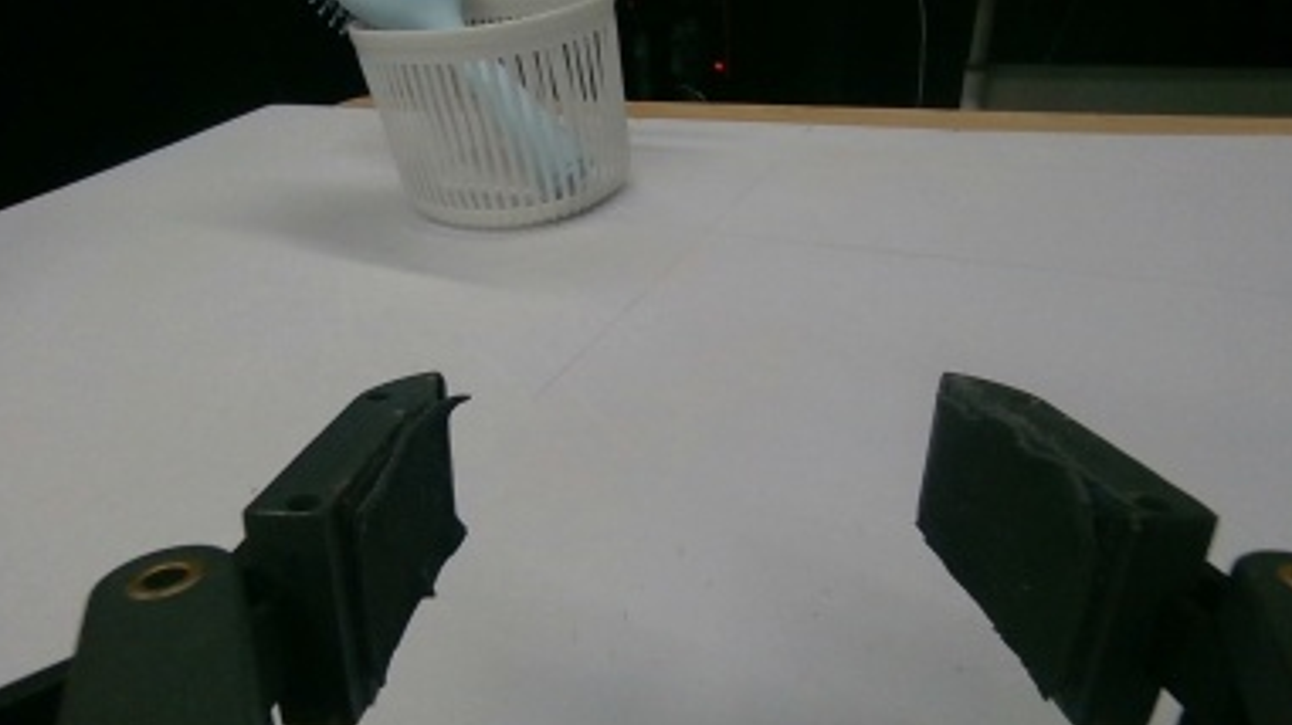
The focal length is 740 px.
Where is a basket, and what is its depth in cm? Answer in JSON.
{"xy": [496, 93], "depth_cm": 31.9}
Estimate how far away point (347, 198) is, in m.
0.435
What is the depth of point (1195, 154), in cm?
33.1
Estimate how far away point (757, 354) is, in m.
0.252
